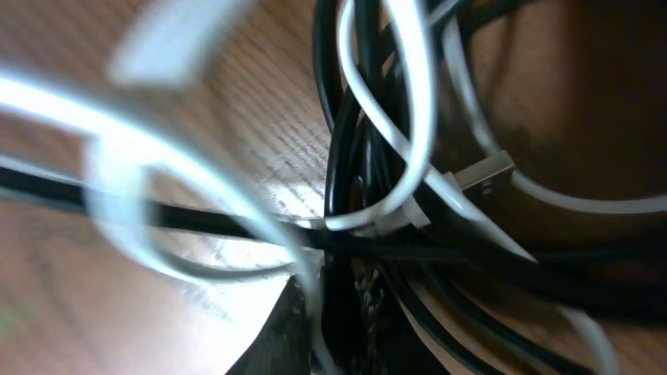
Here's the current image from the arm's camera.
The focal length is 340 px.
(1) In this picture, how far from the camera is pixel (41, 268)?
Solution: 139 mm
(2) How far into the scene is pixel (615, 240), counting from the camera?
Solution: 90 mm
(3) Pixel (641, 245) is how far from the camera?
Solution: 89 mm
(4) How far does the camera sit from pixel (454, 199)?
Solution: 87 mm
